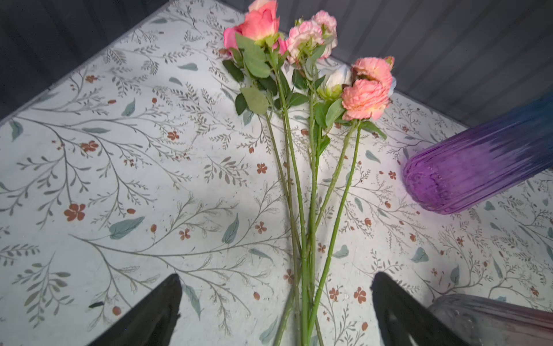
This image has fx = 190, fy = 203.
[request] Planning a pinch grasp on the coral rose @ (365, 99): how wide is it? A rough figure will do. Reply in plain English.
[reply] The estimated width of the coral rose @ (365, 99) is 7 cm.
[request] How distant is the coral rose @ (365, 99) from the stem @ (356, 126)? A rough figure will do. Reply in plain English.
[reply] The distance of the stem @ (356, 126) from the coral rose @ (365, 99) is about 5 cm.
[request] How far is the stem @ (356, 126) from where the picture was taken? A rough figure will do. Reply in plain English.
[reply] The stem @ (356, 126) is at a depth of 34 cm.
[request] Depth estimate for the purple-blue vase, please. A rough figure will do. Reply in plain English.
[reply] From where the picture was taken, the purple-blue vase is about 26 cm away.
